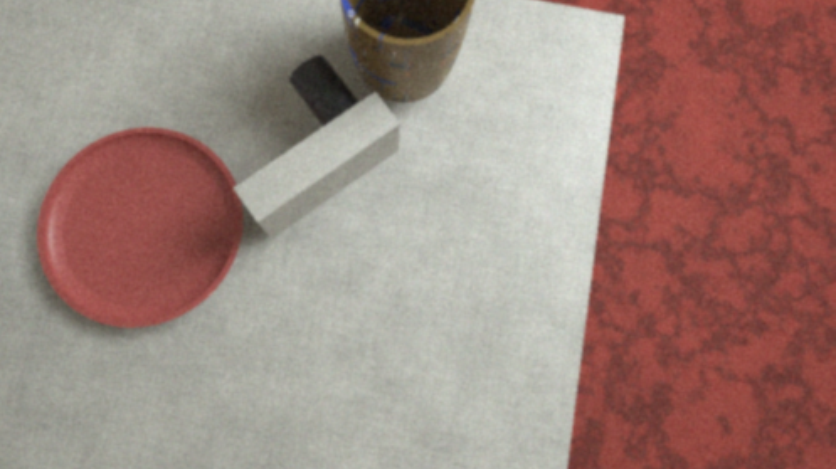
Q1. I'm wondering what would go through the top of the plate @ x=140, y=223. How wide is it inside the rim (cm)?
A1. Approx. 13.4 cm

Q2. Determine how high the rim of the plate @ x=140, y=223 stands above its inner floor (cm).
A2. Approx. 0.8 cm

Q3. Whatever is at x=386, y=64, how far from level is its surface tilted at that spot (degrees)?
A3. Approx. 89°

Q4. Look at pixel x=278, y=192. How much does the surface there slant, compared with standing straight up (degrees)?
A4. Approx. 89°

